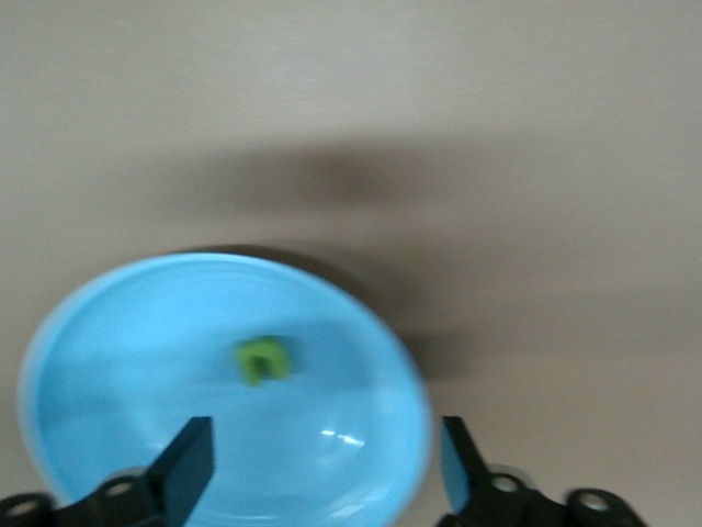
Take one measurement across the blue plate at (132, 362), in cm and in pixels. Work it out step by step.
True size ≈ 22.0 cm
Edge pixels: (18, 390), (423, 390)
Size in pixels = 423 − 18 = 405 px
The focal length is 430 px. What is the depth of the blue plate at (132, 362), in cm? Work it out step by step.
Depth = focal length × true size ÷ size in pixels = 430 × 22.0 ÷ 405 = 23.4 cm
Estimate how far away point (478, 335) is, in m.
0.222
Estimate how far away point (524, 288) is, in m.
0.214
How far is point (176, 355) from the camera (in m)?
0.219
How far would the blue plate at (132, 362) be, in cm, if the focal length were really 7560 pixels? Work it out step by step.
Depth = focal length × true size ÷ size in pixels = 7560 × 22.0 ÷ 405 = 410.7 cm
